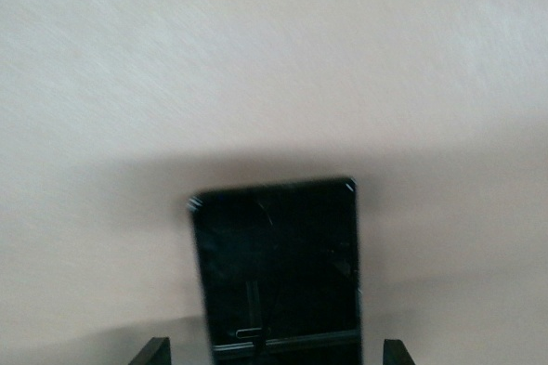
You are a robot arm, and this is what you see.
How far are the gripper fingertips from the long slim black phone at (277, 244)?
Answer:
It's 0.053 meters.
